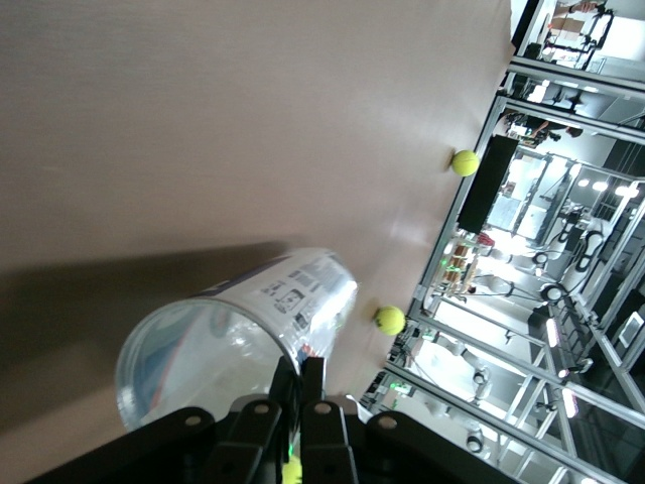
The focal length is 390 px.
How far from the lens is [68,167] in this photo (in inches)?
5.62

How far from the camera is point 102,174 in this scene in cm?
15.6

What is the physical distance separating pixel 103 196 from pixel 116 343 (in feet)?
0.272

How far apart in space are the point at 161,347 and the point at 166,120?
0.109 meters

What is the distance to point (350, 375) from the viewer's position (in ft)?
2.962

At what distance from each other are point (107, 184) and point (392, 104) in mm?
352

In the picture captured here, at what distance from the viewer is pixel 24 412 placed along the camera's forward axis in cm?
16.7

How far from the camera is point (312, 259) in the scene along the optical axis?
259mm

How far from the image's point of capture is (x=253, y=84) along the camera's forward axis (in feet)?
0.712

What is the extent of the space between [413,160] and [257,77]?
463 mm

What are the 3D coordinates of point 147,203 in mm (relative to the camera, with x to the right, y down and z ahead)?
(-84, -20, 183)

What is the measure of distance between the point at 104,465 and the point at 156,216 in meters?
0.124

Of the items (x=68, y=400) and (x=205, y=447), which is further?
(x=68, y=400)

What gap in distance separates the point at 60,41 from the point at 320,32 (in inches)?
6.72

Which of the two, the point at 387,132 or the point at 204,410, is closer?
the point at 204,410

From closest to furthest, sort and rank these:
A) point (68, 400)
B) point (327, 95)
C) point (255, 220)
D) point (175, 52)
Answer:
1. point (175, 52)
2. point (68, 400)
3. point (255, 220)
4. point (327, 95)

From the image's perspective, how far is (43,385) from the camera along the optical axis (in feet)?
0.559

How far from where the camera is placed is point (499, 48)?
1.018m

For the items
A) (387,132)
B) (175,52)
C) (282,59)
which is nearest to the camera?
(175,52)

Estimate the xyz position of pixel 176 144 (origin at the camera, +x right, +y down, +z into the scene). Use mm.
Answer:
(-71, -48, 185)

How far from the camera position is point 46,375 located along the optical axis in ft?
0.555

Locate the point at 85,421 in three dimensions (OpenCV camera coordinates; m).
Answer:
(-0.125, 0.091, 0.201)

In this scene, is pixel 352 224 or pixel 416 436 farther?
pixel 352 224
